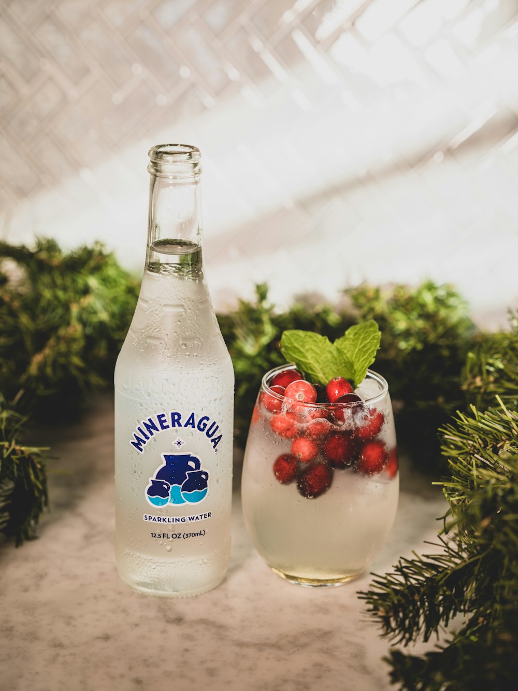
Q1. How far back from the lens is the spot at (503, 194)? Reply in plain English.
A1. About 790 mm.

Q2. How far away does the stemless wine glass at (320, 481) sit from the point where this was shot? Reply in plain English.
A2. 615 mm, roughly.

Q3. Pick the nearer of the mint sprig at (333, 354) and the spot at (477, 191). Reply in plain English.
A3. It's the mint sprig at (333, 354).

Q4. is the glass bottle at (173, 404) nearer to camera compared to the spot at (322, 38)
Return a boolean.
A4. true

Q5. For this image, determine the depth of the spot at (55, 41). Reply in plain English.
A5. The camera is 810 mm from the spot at (55, 41).

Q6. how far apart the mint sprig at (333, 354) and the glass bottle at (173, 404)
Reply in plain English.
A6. They're about 92 mm apart.

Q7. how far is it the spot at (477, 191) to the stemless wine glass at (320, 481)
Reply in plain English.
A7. It comes to 270 mm.

